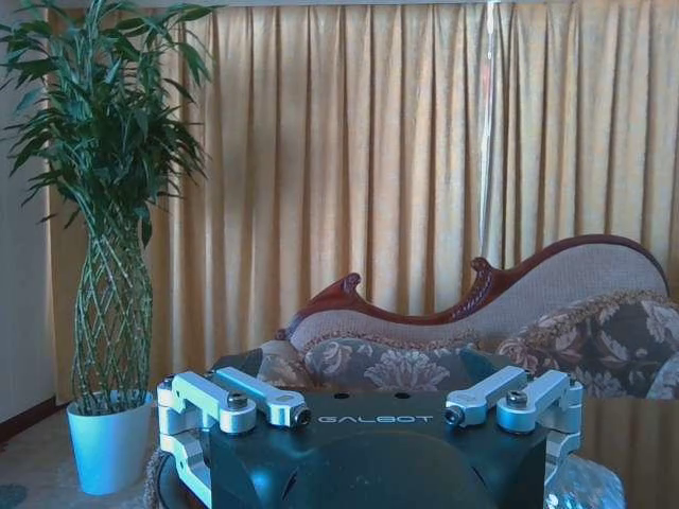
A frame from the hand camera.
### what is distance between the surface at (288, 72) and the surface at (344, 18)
about 0.43 m

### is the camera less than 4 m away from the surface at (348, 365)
yes

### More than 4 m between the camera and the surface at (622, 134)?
no

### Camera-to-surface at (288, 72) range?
about 2.36 m

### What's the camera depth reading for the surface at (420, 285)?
about 2.38 m

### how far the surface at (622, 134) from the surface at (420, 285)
about 1.40 m

